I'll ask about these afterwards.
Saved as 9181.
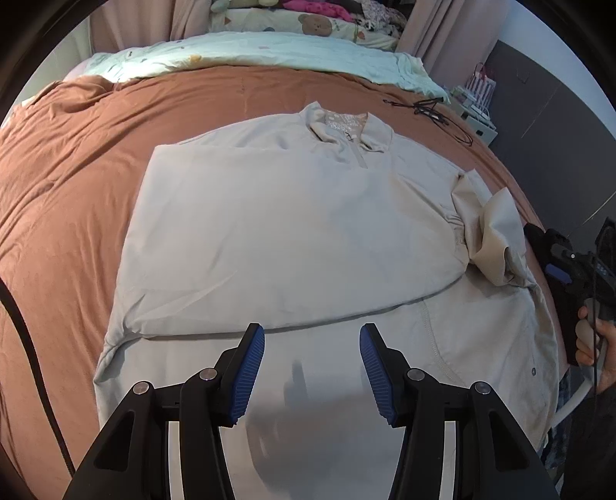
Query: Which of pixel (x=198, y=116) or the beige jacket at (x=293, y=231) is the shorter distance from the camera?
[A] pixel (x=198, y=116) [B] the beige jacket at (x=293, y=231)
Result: [B] the beige jacket at (x=293, y=231)
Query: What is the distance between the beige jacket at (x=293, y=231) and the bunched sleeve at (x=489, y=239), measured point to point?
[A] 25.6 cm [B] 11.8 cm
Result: [A] 25.6 cm
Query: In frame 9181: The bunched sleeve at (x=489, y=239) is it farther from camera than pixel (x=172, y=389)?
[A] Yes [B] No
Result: [A] Yes
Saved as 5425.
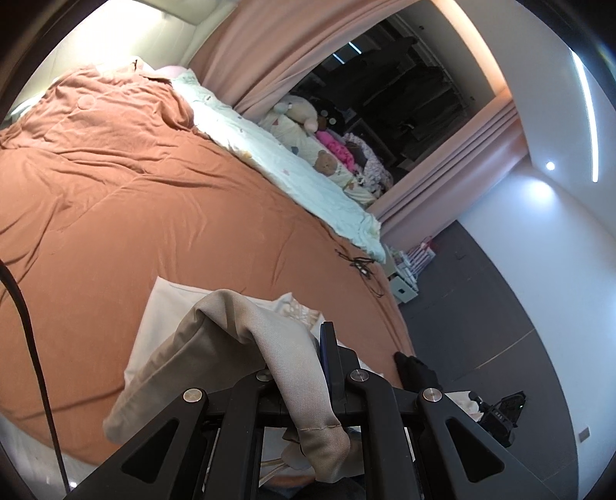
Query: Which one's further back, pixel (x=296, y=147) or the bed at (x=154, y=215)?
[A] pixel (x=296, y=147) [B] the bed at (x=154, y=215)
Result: [A] pixel (x=296, y=147)
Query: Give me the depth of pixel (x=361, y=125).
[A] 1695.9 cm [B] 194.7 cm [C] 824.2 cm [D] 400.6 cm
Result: [B] 194.7 cm
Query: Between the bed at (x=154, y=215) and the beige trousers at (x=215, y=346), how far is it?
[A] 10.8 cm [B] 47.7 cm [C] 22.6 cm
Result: [B] 47.7 cm
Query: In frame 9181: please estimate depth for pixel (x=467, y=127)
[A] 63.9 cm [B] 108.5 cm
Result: [A] 63.9 cm
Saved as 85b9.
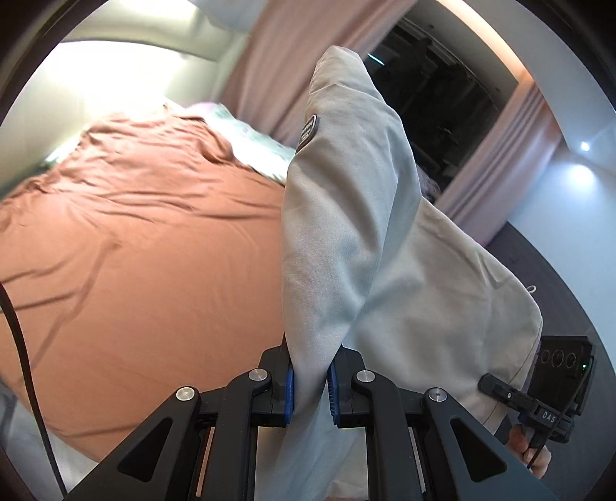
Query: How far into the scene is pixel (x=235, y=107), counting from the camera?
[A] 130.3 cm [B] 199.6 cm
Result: [A] 130.3 cm
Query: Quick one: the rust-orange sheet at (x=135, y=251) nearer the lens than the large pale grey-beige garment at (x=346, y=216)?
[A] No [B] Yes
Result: [A] No
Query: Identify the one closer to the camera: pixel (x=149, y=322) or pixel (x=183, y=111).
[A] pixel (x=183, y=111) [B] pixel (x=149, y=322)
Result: [B] pixel (x=149, y=322)
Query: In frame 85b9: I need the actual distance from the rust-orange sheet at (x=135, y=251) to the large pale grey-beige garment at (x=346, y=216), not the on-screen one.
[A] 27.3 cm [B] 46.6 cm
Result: [B] 46.6 cm
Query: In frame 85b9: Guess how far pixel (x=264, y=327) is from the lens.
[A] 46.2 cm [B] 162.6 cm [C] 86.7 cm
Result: [A] 46.2 cm
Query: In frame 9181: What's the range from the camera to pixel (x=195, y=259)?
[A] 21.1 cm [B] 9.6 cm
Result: [A] 21.1 cm
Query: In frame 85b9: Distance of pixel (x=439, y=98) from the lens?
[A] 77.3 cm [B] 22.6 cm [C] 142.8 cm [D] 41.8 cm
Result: [C] 142.8 cm
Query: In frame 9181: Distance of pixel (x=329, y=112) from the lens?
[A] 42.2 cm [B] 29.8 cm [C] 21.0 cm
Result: [A] 42.2 cm
